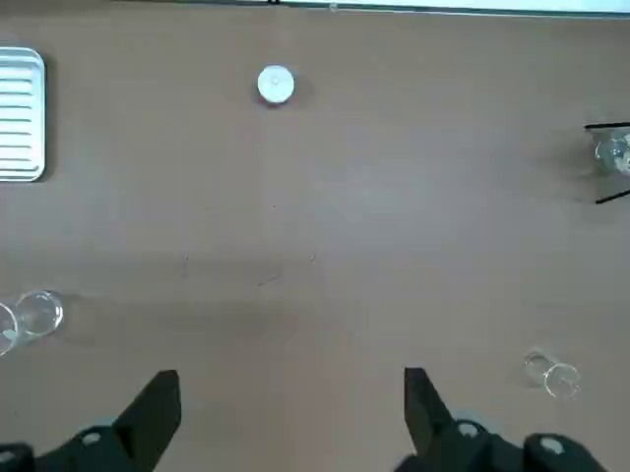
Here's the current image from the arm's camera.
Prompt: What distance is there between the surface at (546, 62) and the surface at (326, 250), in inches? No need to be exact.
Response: approx 17 inches

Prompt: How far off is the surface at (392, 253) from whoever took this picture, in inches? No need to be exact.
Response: Roughly 23 inches.

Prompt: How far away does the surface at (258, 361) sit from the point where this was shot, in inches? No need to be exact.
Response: 23 inches.

